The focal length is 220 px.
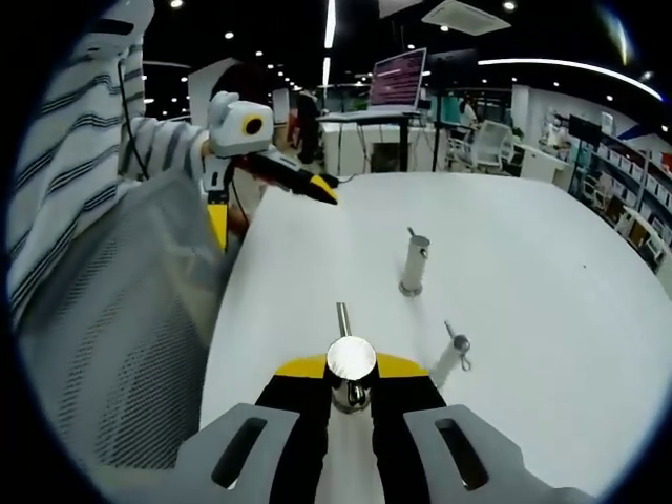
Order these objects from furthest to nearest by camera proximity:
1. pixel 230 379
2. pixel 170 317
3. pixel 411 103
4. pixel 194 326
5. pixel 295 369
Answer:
pixel 411 103 > pixel 194 326 > pixel 170 317 > pixel 230 379 > pixel 295 369

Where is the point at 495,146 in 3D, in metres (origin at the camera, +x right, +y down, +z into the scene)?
(1.620, -1.206, 1.810)

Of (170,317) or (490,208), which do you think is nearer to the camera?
(170,317)

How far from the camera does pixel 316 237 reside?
0.332 m

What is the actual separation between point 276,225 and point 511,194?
61.1cm

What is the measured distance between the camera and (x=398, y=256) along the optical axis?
0.287 metres

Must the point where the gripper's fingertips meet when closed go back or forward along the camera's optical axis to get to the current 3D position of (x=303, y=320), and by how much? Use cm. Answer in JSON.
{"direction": "forward", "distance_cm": 8.7}

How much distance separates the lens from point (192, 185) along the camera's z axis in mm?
262

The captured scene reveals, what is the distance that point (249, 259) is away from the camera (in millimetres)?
295

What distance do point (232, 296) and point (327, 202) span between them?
0.557 ft

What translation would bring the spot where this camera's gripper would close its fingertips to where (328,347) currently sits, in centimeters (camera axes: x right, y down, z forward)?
(-2.0, 1.9, 6.2)

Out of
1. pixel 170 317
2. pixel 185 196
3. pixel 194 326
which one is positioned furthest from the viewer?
pixel 185 196

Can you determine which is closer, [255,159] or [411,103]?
[255,159]

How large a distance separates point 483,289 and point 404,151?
30.10 inches

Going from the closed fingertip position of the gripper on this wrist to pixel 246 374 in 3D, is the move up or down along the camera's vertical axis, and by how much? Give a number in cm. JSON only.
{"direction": "down", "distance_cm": 4.1}

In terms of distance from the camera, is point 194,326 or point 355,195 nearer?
point 194,326

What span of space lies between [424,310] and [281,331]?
0.144 metres

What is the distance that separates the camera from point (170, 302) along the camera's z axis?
195 mm

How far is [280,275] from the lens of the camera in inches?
10.49

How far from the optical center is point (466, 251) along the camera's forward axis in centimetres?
28.8

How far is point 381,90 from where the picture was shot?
2.238 feet

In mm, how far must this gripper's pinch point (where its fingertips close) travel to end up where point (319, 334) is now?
79

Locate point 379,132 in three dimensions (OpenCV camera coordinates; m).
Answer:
(0.305, -1.143, 1.810)

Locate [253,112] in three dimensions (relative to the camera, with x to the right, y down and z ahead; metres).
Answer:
(-0.104, -0.162, 0.197)

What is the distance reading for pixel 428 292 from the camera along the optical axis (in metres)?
0.233

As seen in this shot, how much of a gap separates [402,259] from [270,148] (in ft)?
0.773

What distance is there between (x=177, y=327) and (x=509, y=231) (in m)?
0.525
